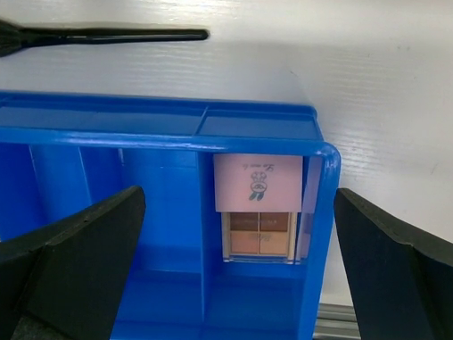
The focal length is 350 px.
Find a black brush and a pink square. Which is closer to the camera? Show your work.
Black brush: at (0, 38), depth ≈ 26.3 cm
Pink square: at (254, 183), depth ≈ 29.1 cm
Compare the depths: 26.3 < 29.1
Closer to the camera: black brush
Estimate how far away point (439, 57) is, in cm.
26.0
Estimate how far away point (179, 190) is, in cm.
31.8
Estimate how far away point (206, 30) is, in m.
0.260
